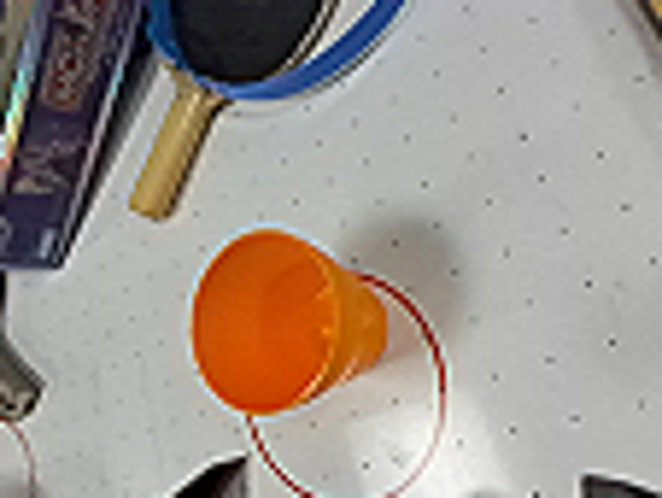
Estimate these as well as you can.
Q: what is distance of the spot at pixel x=49, y=301 to the camera
(in inches)
A: 17.2
Q: what is distance of the spot at pixel x=377, y=249 to the camera
(in inches)
A: 11.0
Q: what is distance of the spot at pixel x=38, y=407 to the camera
(in inches)
A: 16.7
Q: what is distance of the spot at pixel x=635, y=465 to the camera
(in inches)
A: 8.0
Q: what is distance of the spot at pixel x=137, y=166 to the camera
(in inches)
A: 15.6
Q: what is distance of the spot at pixel x=49, y=278 to the camera
(in inches)
A: 17.3
